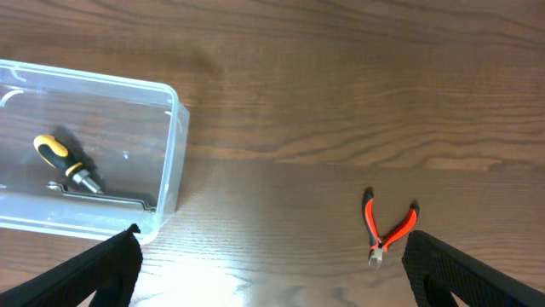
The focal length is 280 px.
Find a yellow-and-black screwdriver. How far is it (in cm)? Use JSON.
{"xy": [54, 152], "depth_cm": 37.3}
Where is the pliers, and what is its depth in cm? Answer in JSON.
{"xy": [381, 244], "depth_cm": 40.5}
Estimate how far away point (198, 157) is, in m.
0.414
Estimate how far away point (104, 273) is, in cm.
7.5
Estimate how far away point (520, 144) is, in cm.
42.2
